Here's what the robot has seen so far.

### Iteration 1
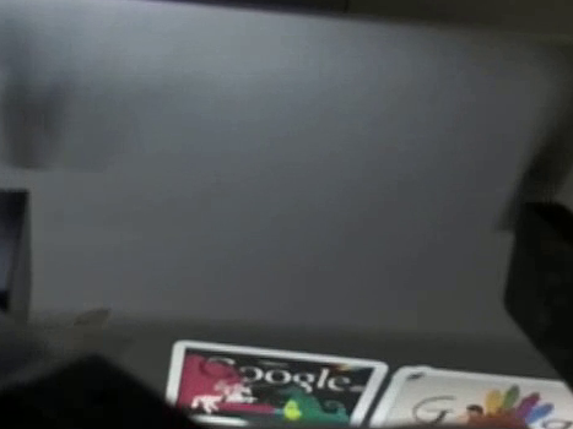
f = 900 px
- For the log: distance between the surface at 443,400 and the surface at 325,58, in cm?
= 9.1
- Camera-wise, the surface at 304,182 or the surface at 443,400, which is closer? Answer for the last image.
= surface at 304,182
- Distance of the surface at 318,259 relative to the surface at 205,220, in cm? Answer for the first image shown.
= 2.3

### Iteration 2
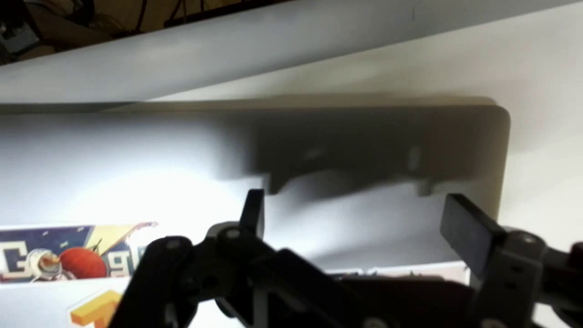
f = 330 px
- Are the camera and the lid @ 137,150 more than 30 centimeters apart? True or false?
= False.
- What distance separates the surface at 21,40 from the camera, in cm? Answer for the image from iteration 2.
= 20.3
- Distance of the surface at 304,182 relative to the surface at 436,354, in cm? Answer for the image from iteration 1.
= 5.4
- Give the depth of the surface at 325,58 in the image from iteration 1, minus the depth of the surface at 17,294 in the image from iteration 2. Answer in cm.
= -4.7
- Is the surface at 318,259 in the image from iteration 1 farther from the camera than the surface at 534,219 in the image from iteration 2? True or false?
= False.
